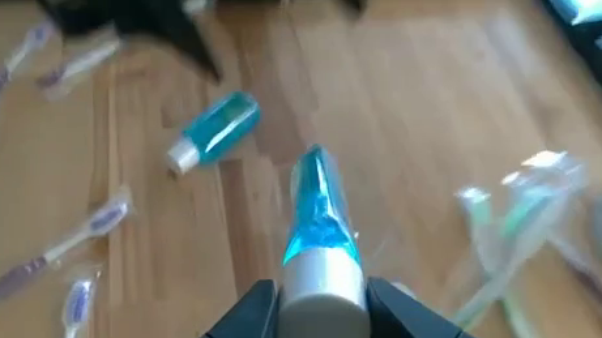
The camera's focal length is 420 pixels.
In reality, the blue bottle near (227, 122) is 3.7cm wide.
